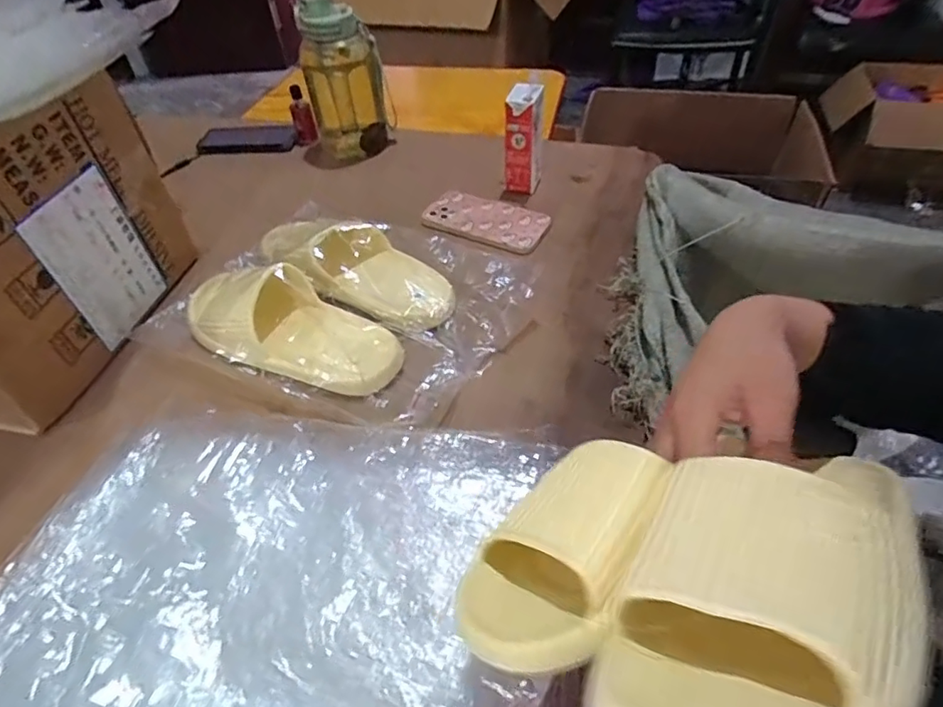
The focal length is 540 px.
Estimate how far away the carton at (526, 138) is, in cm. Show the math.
Edge pixels: (525, 82), (521, 194)
True size across the view ≈ 15.0 cm
Apparent size = √((525 - 521)² + (194 - 82)²) = 112 px
Depth = focal length · true size / apparent size = 540 · 15.0 / 112 = 72.3 cm
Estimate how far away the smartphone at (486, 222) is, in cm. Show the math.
Edge pixels: (431, 203), (543, 237)
True size across the view ≈ 15.4 cm
Apparent size = √((543 - 431)² + (237 - 203)²) = 117 px
Depth = focal length · true size / apparent size = 540 · 15.4 / 117 = 71.1 cm
